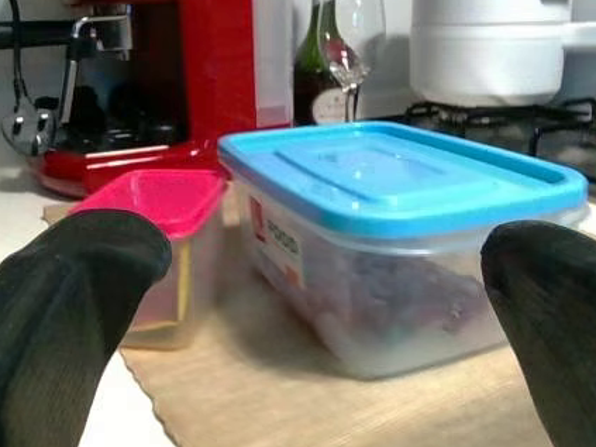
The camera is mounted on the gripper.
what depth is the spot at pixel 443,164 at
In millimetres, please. Looks like 293 mm.
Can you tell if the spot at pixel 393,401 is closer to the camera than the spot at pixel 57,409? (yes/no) No
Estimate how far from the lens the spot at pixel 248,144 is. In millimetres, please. The camera is 341 mm from the spot at pixel 248,144.
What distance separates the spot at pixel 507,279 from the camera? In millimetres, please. 97 mm or so.
